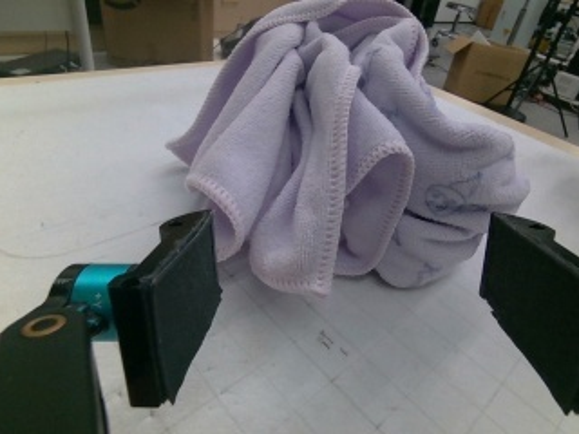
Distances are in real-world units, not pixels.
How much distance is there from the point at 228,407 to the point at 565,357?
114 millimetres

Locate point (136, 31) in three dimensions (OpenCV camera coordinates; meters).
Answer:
(-0.804, -0.980, 2.110)

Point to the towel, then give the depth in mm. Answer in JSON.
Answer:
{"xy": [353, 154], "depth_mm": 153}

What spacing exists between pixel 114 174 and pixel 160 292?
0.686 feet

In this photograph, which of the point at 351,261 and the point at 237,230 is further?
the point at 351,261

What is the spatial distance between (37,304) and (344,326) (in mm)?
133

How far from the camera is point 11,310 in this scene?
6.57 inches

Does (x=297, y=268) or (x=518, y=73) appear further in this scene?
(x=518, y=73)

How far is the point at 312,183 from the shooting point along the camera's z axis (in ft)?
0.497

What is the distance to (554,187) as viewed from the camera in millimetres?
328

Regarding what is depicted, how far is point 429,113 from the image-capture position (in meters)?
0.162

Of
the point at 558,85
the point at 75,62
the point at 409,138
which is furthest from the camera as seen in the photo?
the point at 558,85

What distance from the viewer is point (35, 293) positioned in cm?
17.5

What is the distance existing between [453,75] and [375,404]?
2.889m

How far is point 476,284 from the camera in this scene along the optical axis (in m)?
0.215

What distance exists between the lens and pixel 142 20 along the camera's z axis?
2.073 metres

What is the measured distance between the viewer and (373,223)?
176 mm

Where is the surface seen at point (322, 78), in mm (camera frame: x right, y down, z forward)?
(14, -55, 156)
